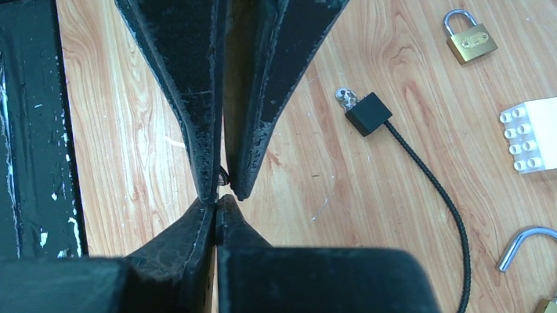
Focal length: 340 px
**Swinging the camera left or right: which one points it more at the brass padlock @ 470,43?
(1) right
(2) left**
1

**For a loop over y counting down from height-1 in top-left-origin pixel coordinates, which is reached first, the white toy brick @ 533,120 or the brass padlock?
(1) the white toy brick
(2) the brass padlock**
1

